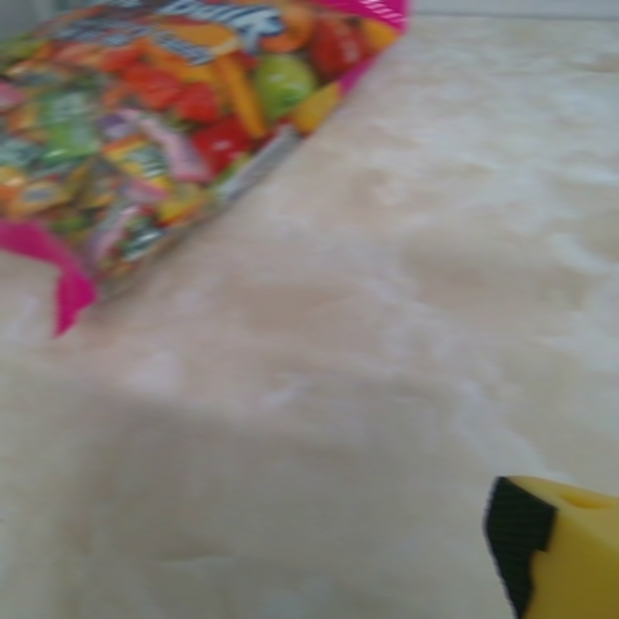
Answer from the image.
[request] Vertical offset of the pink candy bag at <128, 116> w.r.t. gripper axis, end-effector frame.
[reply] Up: 53 mm.
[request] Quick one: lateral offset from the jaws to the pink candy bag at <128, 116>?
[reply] Left: 48 mm.
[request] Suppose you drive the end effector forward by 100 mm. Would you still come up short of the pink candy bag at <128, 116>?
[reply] Yes.
